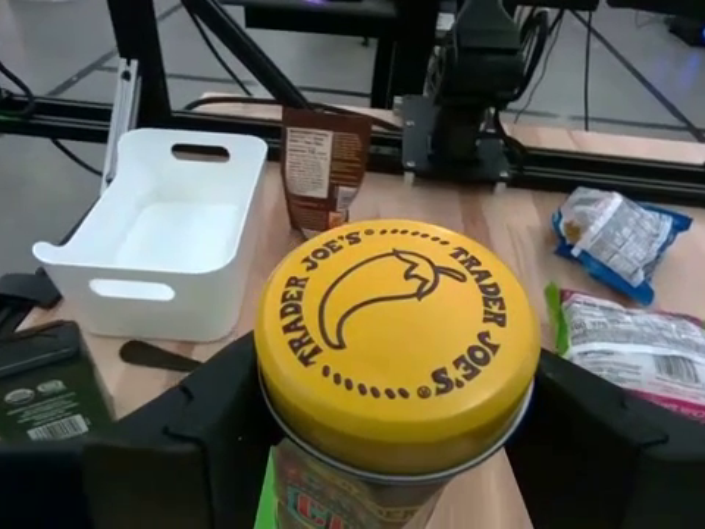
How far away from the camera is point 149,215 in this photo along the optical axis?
0.477 metres

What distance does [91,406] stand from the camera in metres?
0.288

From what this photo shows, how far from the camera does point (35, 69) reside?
2.728 meters

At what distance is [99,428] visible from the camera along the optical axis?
0.303 meters

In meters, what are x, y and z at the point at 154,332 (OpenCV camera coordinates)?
(-0.152, 0.052, 0.361)

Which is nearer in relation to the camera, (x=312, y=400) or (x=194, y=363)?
(x=312, y=400)

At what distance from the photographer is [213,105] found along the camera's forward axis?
0.683 meters

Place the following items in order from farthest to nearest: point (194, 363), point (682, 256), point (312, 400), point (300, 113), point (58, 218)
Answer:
point (58, 218), point (682, 256), point (300, 113), point (194, 363), point (312, 400)

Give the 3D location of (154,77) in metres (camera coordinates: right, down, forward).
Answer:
(-0.221, -0.209, 0.527)

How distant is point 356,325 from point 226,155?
43.6cm

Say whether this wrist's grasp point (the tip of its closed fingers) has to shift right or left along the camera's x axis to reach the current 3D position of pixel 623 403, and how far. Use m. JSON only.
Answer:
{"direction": "right", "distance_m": 0.032}

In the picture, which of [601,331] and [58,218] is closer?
[601,331]

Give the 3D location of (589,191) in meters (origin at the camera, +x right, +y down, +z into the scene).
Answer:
(0.249, -0.076, 0.506)

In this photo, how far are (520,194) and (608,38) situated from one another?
4.723 m

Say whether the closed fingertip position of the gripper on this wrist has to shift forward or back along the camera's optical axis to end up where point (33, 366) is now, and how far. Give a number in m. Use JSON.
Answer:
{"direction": "forward", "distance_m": 0.143}

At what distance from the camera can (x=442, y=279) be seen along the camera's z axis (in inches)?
3.31

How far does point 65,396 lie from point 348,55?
3375mm

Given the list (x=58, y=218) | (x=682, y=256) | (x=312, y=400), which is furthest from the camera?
(x=58, y=218)

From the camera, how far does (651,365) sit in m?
0.335

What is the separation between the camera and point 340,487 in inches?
3.14

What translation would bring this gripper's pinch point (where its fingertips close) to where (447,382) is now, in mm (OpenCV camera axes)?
(6, -2, -40)

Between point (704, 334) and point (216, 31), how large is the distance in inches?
20.70

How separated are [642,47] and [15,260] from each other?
15.653 ft

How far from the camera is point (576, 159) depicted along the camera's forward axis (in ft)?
1.986

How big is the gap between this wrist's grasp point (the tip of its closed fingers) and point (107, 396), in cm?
26.8

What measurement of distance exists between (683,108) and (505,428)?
3938mm

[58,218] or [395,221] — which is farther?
[58,218]
